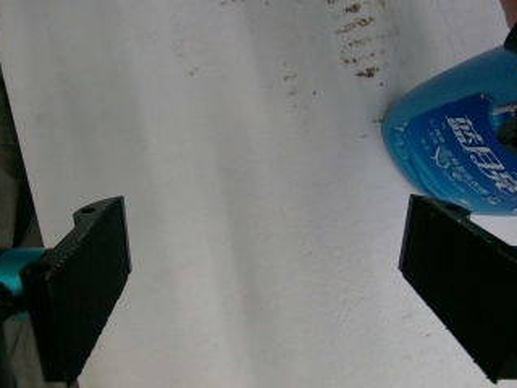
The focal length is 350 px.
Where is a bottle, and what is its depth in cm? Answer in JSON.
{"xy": [445, 118], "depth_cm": 17.4}
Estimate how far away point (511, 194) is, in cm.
16.9
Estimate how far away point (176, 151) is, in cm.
23.6
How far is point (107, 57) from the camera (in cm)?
23.8
